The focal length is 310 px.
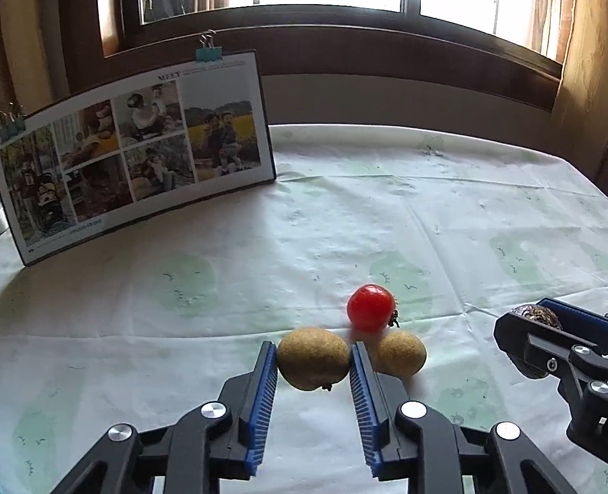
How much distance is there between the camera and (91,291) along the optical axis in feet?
0.69

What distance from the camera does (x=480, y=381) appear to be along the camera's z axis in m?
0.15

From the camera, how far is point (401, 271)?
227mm

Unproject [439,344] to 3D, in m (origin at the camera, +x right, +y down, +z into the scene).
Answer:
(0.085, 0.060, 0.177)

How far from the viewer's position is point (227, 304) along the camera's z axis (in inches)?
7.99

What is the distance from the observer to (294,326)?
190mm

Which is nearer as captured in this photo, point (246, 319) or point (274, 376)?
point (274, 376)

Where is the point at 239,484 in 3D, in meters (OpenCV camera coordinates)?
(-0.032, 0.111, 0.115)

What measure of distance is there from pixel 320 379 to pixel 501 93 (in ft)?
2.85

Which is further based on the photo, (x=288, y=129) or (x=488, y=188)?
(x=288, y=129)

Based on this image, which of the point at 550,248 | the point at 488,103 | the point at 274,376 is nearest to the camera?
the point at 274,376

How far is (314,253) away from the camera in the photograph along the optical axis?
24.2 cm

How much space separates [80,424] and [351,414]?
160mm

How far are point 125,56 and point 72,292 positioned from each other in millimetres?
595

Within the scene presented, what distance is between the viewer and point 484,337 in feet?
0.58

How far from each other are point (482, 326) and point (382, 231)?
11.6 centimetres

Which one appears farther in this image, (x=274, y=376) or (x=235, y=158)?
(x=235, y=158)

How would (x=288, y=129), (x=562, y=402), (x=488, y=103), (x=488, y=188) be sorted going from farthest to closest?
(x=488, y=103) > (x=288, y=129) > (x=488, y=188) > (x=562, y=402)

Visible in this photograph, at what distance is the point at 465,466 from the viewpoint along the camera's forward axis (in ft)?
0.18

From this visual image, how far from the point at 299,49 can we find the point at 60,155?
528 millimetres

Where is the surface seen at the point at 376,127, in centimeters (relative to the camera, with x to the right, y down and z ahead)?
(9.8, -16.5, 40.0)

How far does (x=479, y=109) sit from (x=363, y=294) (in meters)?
0.73

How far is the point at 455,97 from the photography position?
63.8 centimetres
